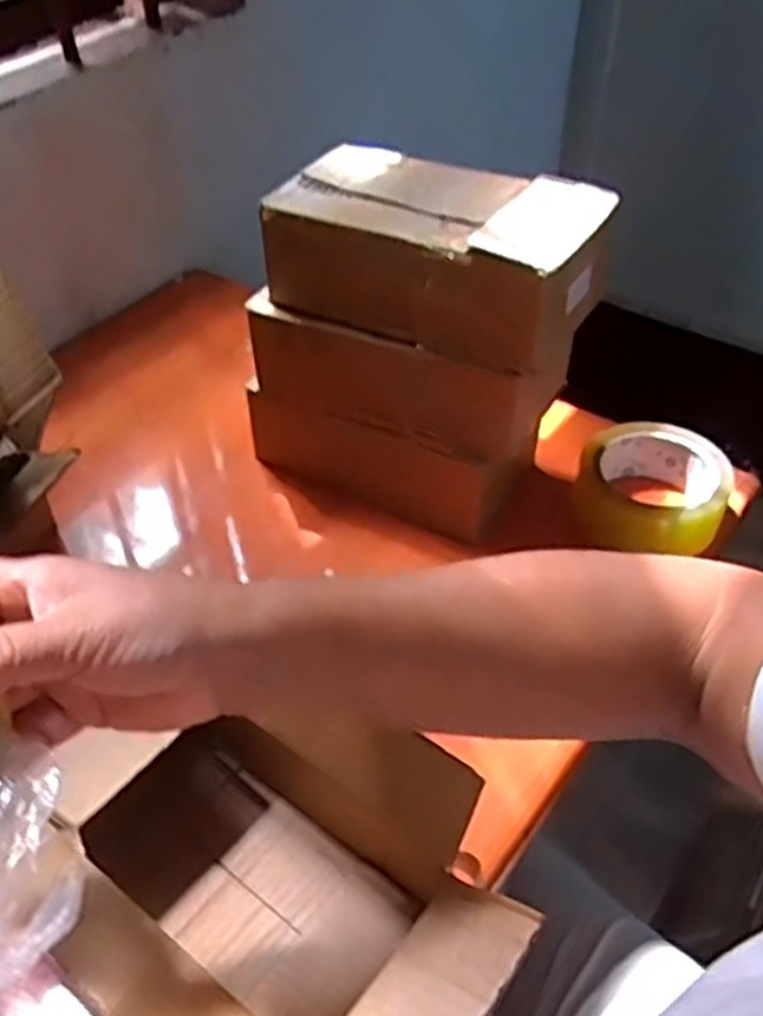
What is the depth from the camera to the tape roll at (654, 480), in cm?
66.2
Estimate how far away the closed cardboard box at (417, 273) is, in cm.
59.0
